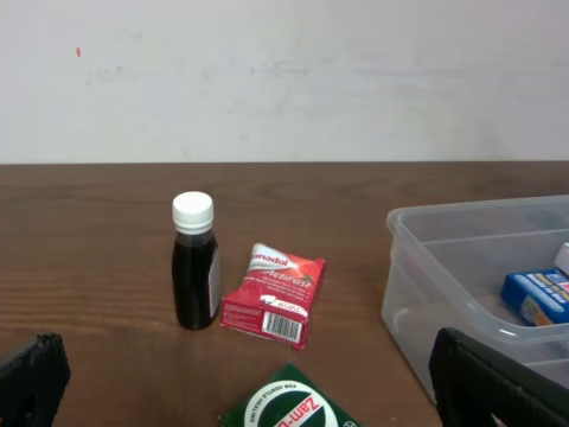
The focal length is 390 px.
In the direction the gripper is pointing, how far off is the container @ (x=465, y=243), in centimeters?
Estimated 19.9 cm.
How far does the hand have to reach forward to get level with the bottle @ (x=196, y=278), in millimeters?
171 mm in the pointing direction.
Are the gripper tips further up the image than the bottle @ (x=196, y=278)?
No.
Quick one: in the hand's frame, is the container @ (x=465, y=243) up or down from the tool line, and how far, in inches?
You'd move 3.4 in down.
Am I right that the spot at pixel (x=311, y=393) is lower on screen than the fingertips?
Yes.
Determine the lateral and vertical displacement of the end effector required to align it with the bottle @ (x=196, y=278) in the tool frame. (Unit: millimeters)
It's 33 mm left and 100 mm down.
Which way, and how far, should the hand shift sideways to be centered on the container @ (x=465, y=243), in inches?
Close to 7.2 in right.
